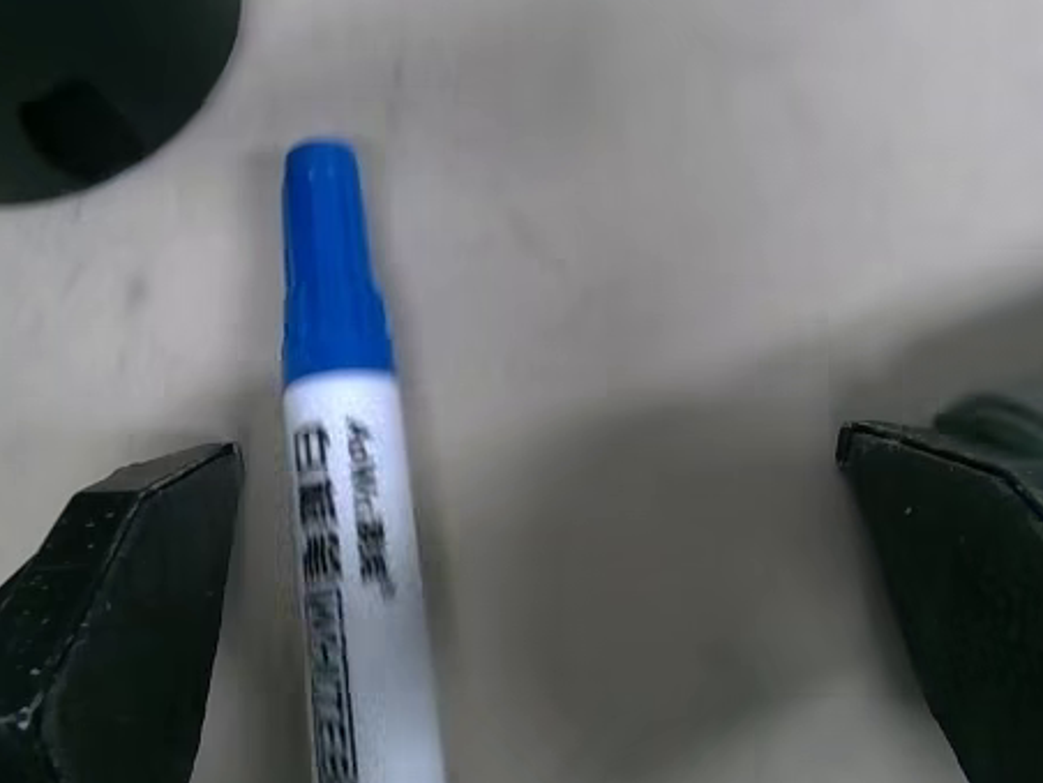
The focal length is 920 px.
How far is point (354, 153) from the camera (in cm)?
11.7
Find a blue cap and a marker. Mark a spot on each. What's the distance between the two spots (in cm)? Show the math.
Blue cap: at (333, 301), depth ≈ 10.1 cm
Marker: at (374, 707), depth ≈ 8.8 cm
Difference in the image plane ≈ 4.1 cm
Depth difference = 10.1 - 8.8 = 1.3 cm
Distance = √(difference in the image plane² + depth difference²) = √(4.1² + 1.3²) = 4.3 cm
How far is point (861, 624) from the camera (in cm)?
9.7
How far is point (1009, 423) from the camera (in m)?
0.097
